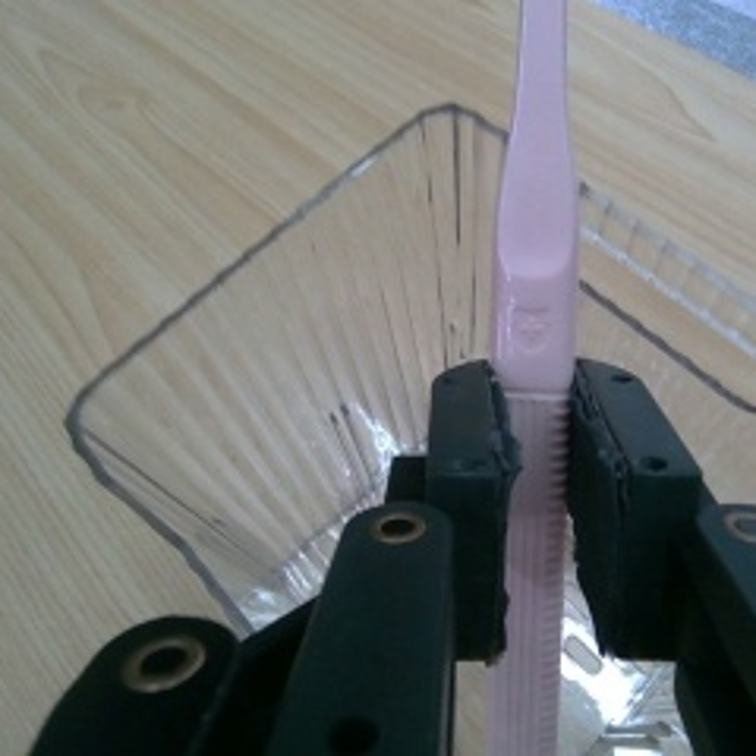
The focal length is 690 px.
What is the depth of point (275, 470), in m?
0.167
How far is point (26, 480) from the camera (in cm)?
21.6
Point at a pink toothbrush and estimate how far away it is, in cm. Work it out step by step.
Pixel: (540, 187)
Edge pixels: (497, 376), (570, 379)
Size in the image = √((570 - 497)² + (379 - 376)²) = 73 px
Actual size ≈ 1.0 cm
Distance = focal length × actual size / size in the image = 690 × 1.0 / 73 = 9.5 cm
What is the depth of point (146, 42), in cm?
32.7
